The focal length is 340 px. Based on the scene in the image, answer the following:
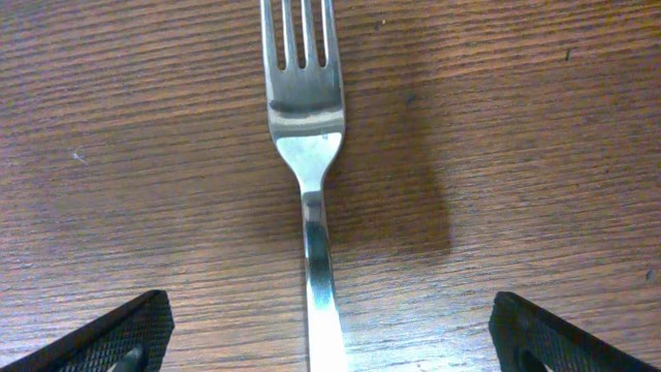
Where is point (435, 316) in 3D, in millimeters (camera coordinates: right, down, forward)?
(38, 47, 118)

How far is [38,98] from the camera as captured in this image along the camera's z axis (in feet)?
0.384

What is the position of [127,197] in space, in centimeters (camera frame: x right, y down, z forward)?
(-7.1, 0.5, 11.8)

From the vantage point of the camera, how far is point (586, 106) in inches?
4.48

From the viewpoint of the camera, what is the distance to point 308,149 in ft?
0.370

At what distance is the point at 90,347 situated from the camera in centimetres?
6.5

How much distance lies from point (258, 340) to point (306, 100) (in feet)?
0.283

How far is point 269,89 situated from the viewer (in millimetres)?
113

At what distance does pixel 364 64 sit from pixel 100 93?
0.093 metres

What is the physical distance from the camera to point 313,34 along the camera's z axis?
0.112 meters

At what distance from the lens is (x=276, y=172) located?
0.117 metres

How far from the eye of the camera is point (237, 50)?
11.6 cm

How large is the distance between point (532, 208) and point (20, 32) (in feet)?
0.620

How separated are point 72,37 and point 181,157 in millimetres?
56

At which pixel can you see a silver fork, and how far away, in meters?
(307,155), 0.113 meters
